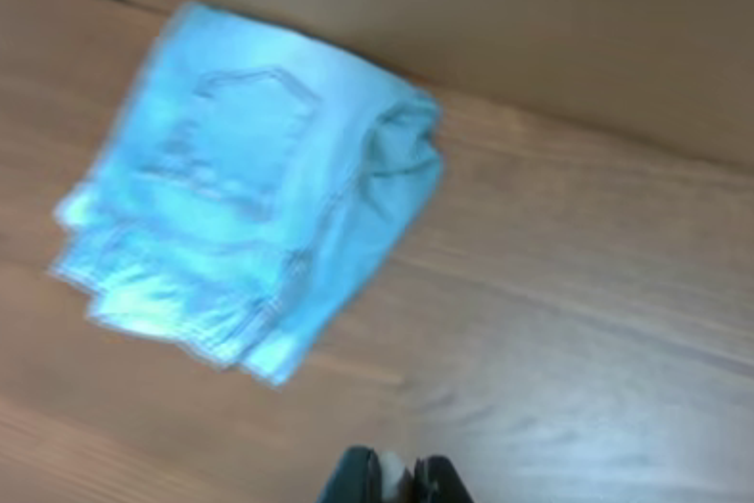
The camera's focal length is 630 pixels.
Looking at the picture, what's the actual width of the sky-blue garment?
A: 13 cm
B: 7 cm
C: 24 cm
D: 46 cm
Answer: C
